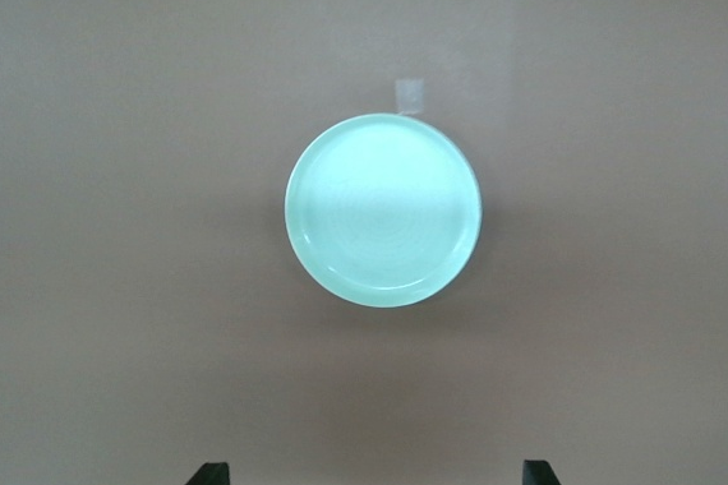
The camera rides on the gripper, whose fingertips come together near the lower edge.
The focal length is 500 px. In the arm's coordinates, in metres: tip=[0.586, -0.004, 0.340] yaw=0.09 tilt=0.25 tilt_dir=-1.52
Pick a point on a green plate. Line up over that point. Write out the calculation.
Green plate: pixel (385, 211)
Going straight down, the gripper lands at: (399, 233)
Error right in the image ≈ -0.014 m
Error up in the image ≈ 0.022 m
Image right, in the arm's axes = (cos(yaw), sin(yaw)) = (cos(0.09), sin(0.09)) = (0.996, 0.090)
Image up, in the arm's axes = (-sin(yaw), cos(yaw)) = (-0.090, 0.996)
Move = error right × image right + error up × image up = -0.014 × (0.996, 0.090) + 0.022 × (-0.090, 0.996) = (-0.016, 0.021) m
Target = tip + move = (0.586, -0.004) + (-0.016, 0.021) = (0.570, 0.017) m
Length of the move = √((-0.016)² + 0.021²) = 0.026 m
Lined up to begin with (within 0.02 m)? 0.026 ≥ 0.02, so no
